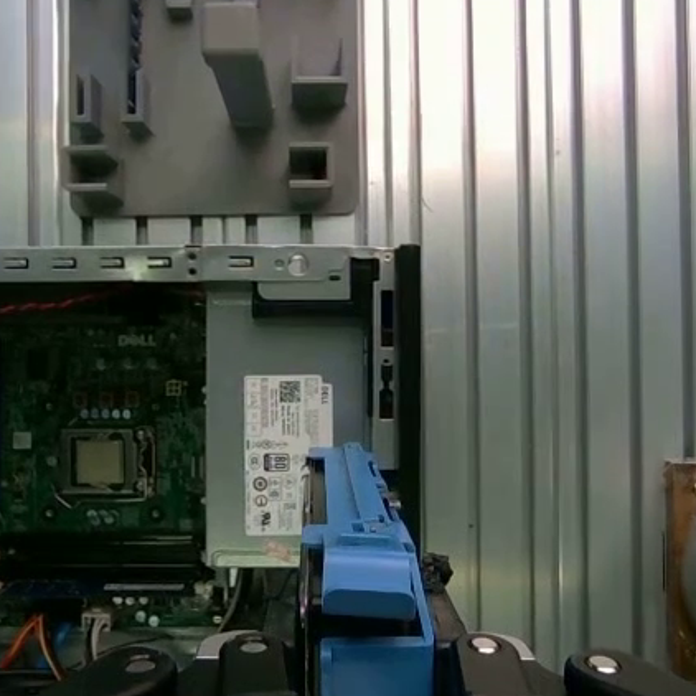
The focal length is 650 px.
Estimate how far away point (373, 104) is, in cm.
47.3
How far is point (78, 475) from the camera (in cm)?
45.0
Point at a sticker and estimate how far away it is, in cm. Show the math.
Location: (284, 449)
Endpoints: (287, 375), (287, 536)
Size in the image = 536 − 375 = 161 px
Physical size ≈ 7.8 cm
Distance from the camera = focal length × physical size ÷ size in the image = 650 × 7.8 ÷ 161 = 31.5 cm
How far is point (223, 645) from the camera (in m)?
0.111
